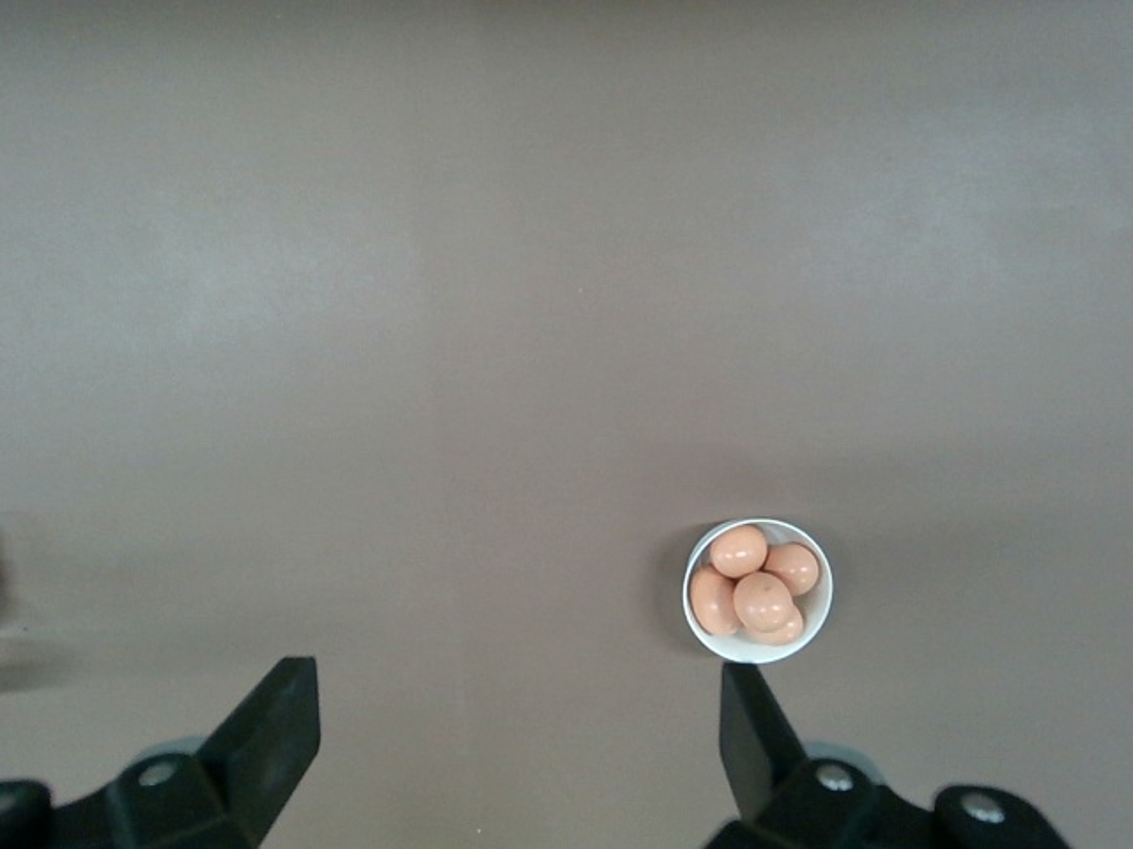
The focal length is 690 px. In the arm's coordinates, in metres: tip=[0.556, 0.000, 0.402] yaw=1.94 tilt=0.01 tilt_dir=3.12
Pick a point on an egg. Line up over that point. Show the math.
Egg: pixel (737, 552)
Where the gripper would land: (550, 449)
Error right in the picture ≈ 0.144 m
Error up in the picture ≈ -0.077 m
Picture right, in the arm's axes = (cos(yaw), sin(yaw)) = (cos(1.94), sin(1.94)) = (-0.361, 0.933)
Picture up, in the arm's axes = (-sin(yaw), cos(yaw)) = (-0.933, -0.361)
Move = error right · picture right + error up · picture up = 0.144 · (-0.361, 0.933) + (-0.077) · (-0.933, -0.361) = (0.020, 0.162) m
Goal = tip + move = (0.556, 0.000) + (0.020, 0.162) = (0.576, 0.162) m
Length of the move = √(0.020² + 0.162²) = 0.163 m
Lined up before the move (within 0.02 m)? 0.163 ≥ 0.02, so no
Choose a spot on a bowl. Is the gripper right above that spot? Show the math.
Bowl: pixel (733, 646)
Where the gripper would land: (550, 449)
Error right in the picture ≈ 0.144 m
Error up in the picture ≈ -0.155 m
Picture right, in the arm's axes = (cos(yaw), sin(yaw)) = (cos(1.94), sin(1.94)) = (-0.361, 0.933)
Picture up, in the arm's axes = (-sin(yaw), cos(yaw)) = (-0.933, -0.361)
Move = error right · picture right + error up · picture up = 0.144 · (-0.361, 0.933) + (-0.155) · (-0.933, -0.361) = (0.093, 0.190) m
Goal = tip + move = (0.556, 0.000) + (0.093, 0.190) = (0.649, 0.190) m
Length of the move = √(0.093² + 0.190²) = 0.212 m
Lined up (within 0.02 m)? 0.212 ≥ 0.02, so no
